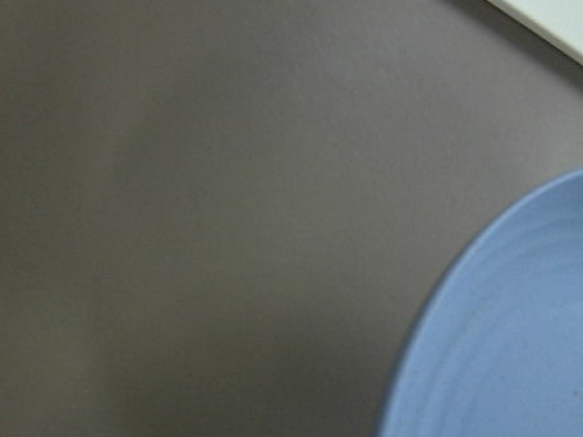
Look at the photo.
the point at (436, 353) observed depth (cm) ... 18.1
3D dist the point at (579, 387) to the point at (322, 222) (cm) ... 12.4
measured depth of the point at (481, 357) (cm) ... 19.2
camera range to the point at (134, 96) (cm) ... 23.9
